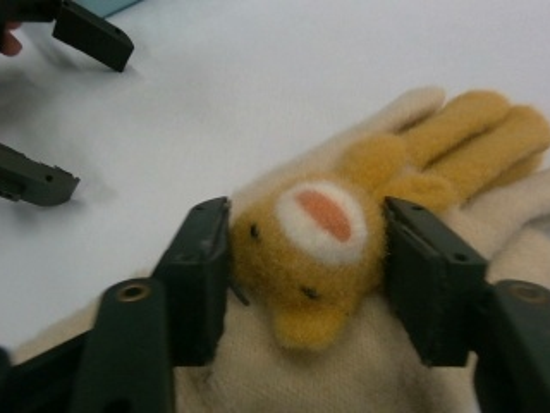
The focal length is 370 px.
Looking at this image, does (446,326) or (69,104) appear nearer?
(446,326)

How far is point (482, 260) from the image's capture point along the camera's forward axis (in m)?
0.069

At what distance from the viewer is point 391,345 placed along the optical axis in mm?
86

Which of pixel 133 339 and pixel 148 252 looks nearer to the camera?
pixel 133 339

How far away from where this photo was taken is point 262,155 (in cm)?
18.0

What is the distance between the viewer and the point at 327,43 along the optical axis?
0.219 metres

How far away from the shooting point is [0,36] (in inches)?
7.89

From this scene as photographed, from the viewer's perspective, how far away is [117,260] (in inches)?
6.21

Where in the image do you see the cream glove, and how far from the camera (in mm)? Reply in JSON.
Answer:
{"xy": [391, 343], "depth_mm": 86}

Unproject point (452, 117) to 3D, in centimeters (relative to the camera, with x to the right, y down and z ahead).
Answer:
(6.1, -3.0, 12.7)

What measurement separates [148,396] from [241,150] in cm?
14.6

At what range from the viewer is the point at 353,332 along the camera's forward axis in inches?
3.38

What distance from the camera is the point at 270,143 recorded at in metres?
0.183

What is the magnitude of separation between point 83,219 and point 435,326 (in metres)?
0.155

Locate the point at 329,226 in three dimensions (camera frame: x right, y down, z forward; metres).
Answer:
(0.012, 0.004, 0.084)

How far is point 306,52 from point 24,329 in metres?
0.194

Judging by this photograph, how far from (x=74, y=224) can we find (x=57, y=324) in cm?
4.5

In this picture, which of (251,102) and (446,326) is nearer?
(446,326)
